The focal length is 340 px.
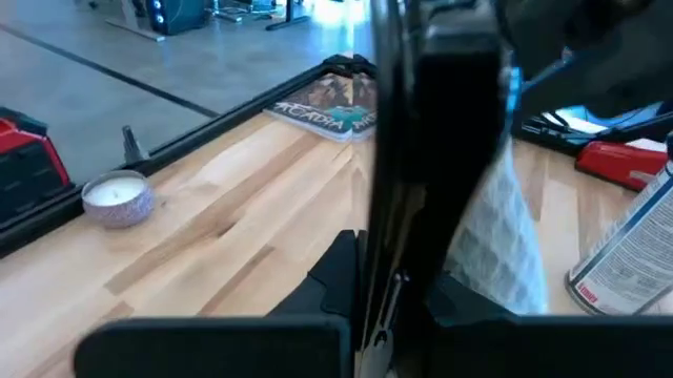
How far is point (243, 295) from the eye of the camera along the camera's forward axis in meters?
0.313

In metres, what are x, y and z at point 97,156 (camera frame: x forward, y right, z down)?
(1.741, -1.247, -0.181)

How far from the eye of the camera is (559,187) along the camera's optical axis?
0.500 metres

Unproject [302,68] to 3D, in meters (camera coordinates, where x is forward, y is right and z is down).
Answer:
(2.918, -0.317, -1.058)

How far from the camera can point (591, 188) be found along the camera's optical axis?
1.663 feet

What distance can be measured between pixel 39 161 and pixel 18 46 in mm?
2172

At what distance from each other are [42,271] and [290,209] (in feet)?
0.787

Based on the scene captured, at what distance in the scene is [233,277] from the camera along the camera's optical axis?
12.82 inches

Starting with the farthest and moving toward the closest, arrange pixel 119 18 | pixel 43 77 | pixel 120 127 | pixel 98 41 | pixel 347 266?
pixel 119 18
pixel 98 41
pixel 43 77
pixel 120 127
pixel 347 266

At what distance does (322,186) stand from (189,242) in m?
0.172

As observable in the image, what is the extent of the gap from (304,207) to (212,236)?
108 millimetres

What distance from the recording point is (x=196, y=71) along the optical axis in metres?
2.652

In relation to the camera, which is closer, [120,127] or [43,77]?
[120,127]

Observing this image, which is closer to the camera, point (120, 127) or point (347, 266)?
point (347, 266)

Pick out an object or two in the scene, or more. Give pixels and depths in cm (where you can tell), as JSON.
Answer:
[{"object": "cloth", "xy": [494, 247]}, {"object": "phone", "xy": [442, 158], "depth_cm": 4.9}]

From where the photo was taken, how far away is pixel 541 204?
463mm

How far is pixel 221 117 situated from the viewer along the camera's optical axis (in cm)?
51.8

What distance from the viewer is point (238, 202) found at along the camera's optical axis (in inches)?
15.90
